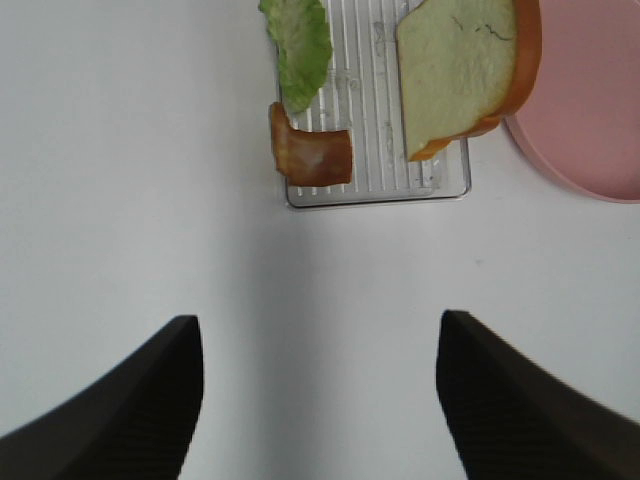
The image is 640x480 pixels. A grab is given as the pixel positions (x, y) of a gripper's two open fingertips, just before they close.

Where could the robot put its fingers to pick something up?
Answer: [[250, 146], [302, 146]]

